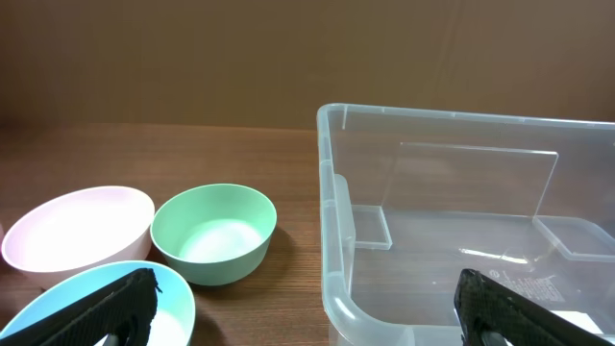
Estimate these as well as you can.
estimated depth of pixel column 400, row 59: 556 mm
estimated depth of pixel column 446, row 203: 400 mm
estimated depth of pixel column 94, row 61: 532 mm
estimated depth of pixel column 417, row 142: 360 mm
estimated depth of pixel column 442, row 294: 298 mm
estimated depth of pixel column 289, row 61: 548 mm
